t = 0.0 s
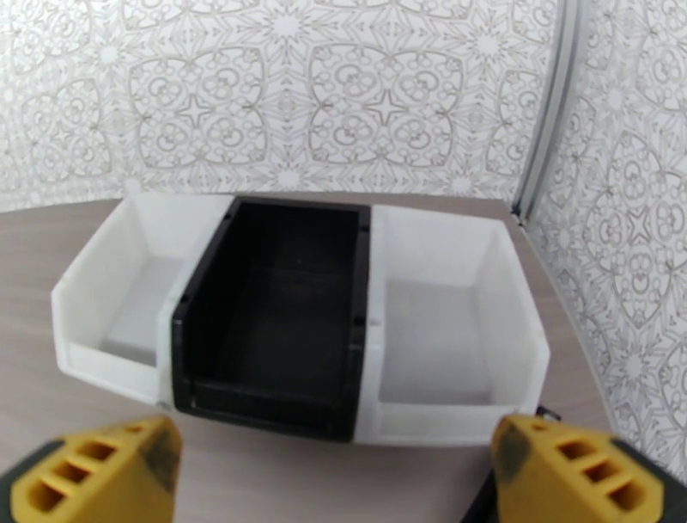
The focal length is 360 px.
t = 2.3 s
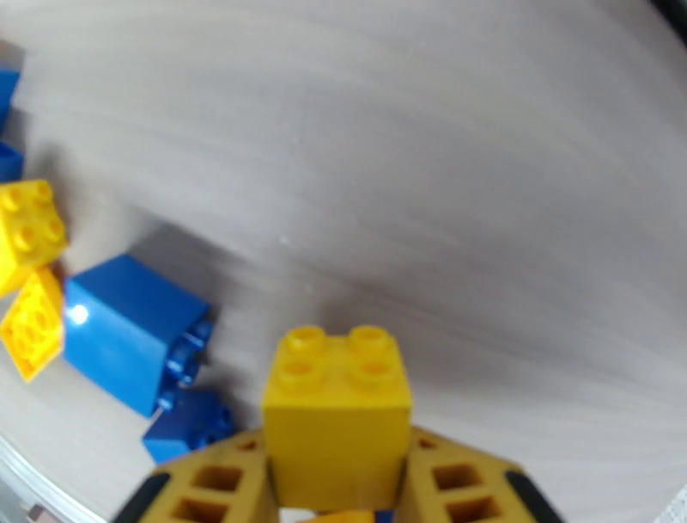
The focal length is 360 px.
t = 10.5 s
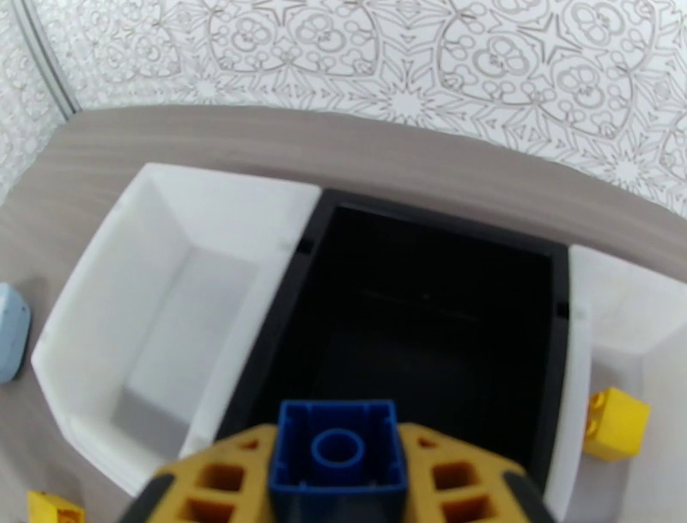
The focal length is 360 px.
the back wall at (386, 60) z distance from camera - 0.29 meters
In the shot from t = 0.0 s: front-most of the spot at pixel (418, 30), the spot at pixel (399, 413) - the spot at pixel (399, 413)
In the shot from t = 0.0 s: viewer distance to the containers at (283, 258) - 0.33 meters
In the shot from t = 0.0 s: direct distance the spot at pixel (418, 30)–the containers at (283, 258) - 0.30 meters
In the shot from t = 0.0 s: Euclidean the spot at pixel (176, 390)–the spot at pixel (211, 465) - 0.06 meters
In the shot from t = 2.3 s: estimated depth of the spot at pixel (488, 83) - 0.09 meters
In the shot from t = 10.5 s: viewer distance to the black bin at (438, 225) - 0.15 meters
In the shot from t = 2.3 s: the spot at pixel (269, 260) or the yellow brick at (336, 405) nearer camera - the yellow brick at (336, 405)
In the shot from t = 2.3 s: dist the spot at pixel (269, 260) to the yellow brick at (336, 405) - 0.05 meters
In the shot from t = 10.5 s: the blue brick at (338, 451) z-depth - 0.09 meters
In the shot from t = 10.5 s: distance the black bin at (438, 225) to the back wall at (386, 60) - 0.22 meters
